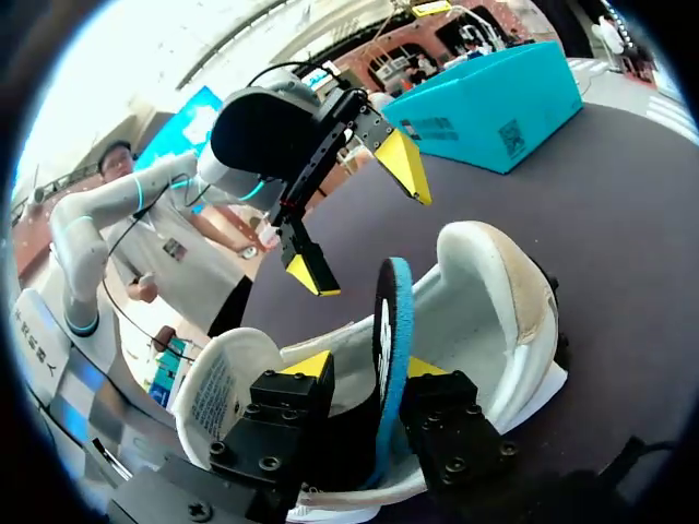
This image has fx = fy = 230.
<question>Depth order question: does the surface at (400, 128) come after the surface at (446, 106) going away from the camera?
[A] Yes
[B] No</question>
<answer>[A] Yes</answer>
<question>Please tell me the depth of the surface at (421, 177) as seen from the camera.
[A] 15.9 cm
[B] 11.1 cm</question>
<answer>[B] 11.1 cm</answer>
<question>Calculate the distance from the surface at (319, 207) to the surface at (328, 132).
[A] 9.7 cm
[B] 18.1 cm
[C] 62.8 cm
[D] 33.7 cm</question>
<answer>[C] 62.8 cm</answer>
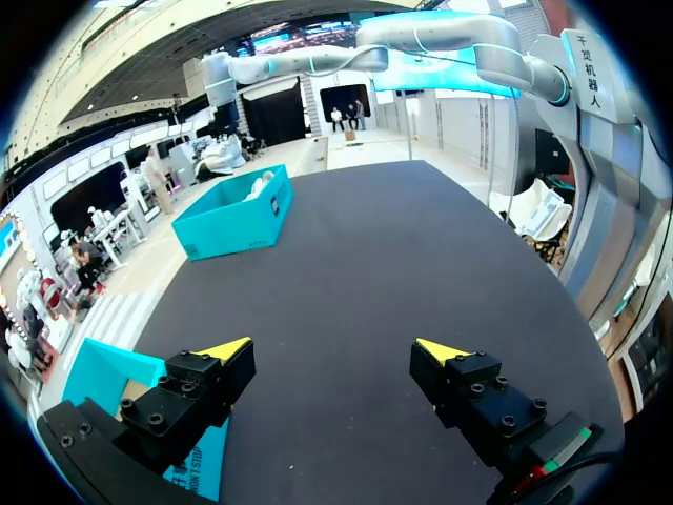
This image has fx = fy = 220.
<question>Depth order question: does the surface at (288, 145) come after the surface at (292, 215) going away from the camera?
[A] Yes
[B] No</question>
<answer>[A] Yes</answer>
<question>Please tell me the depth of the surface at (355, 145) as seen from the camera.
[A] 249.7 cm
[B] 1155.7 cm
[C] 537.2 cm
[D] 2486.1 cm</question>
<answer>[C] 537.2 cm</answer>
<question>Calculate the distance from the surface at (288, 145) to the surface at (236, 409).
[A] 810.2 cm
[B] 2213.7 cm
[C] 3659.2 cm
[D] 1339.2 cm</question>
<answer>[A] 810.2 cm</answer>
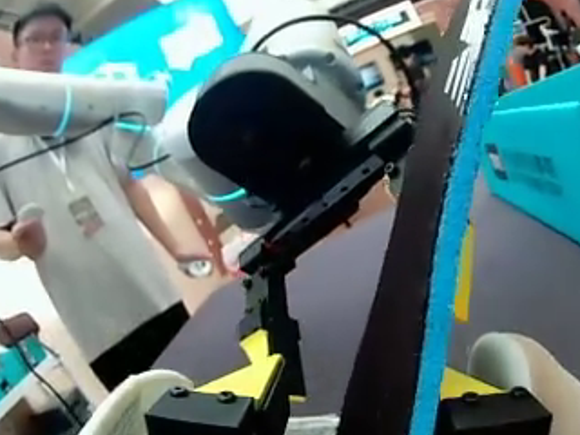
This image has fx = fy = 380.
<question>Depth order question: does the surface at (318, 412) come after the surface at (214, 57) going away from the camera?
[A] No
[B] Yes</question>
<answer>[A] No</answer>
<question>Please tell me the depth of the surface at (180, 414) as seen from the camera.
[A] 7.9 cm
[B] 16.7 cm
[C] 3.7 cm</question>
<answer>[A] 7.9 cm</answer>
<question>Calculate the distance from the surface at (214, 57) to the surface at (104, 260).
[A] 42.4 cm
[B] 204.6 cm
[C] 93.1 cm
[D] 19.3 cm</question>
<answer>[C] 93.1 cm</answer>
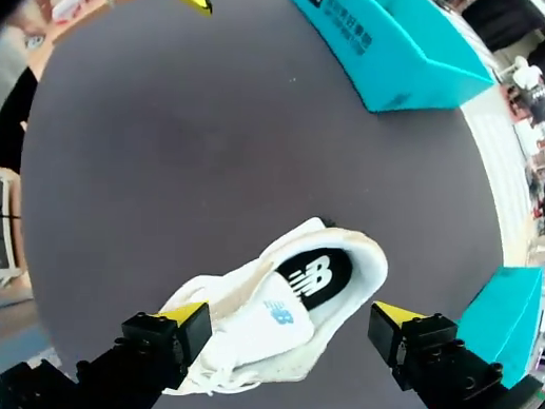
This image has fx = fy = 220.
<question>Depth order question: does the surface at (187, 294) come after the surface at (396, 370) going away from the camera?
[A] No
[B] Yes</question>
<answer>[B] Yes</answer>
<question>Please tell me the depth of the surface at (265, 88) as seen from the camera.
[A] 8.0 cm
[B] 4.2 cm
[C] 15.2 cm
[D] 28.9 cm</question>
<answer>[D] 28.9 cm</answer>
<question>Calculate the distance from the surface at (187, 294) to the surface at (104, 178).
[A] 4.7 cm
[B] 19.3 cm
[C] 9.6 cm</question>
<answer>[B] 19.3 cm</answer>
